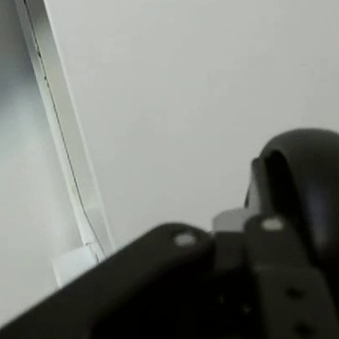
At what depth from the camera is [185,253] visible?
11.5 centimetres

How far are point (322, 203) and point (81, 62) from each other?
0.576 feet

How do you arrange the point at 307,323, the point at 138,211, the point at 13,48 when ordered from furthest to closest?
the point at 13,48 > the point at 138,211 > the point at 307,323

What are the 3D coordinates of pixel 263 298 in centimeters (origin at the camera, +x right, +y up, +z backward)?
(1.5, -2.0, -9.7)

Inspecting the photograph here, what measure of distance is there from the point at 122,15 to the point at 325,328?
0.727ft

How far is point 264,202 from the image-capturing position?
14.4cm

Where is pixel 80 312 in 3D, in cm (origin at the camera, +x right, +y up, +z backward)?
(-1.4, -2.3, -9.9)

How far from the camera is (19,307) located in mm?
620

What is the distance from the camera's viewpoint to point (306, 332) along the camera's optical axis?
88 mm

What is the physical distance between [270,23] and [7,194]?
0.37 m

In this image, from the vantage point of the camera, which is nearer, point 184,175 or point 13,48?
point 184,175

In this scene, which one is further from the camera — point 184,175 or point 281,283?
point 184,175

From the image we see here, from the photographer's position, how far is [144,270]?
0.11 metres

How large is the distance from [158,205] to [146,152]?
2.8cm

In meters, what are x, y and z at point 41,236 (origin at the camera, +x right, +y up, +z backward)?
(-0.128, -0.067, -0.613)

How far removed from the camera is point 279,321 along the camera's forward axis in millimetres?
91

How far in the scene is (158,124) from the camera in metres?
0.30

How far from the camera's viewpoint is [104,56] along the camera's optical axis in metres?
0.29

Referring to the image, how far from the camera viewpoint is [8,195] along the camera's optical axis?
59.7 cm

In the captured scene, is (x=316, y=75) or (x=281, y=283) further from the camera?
(x=316, y=75)

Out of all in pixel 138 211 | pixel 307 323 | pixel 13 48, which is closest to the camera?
pixel 307 323

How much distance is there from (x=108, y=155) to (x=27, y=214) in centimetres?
33.3
